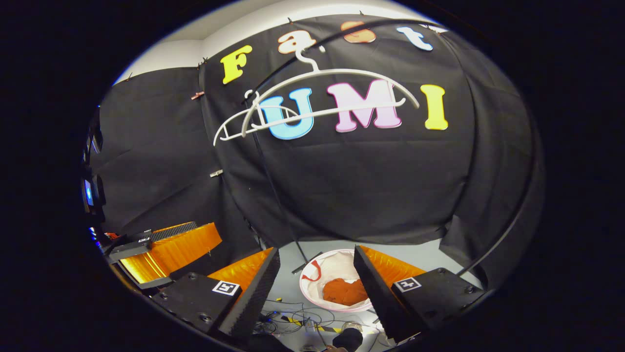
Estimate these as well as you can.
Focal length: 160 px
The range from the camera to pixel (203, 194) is 88 centimeters.
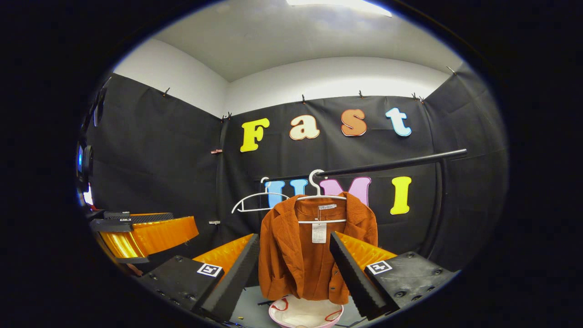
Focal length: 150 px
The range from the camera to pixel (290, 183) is 104 centimeters.
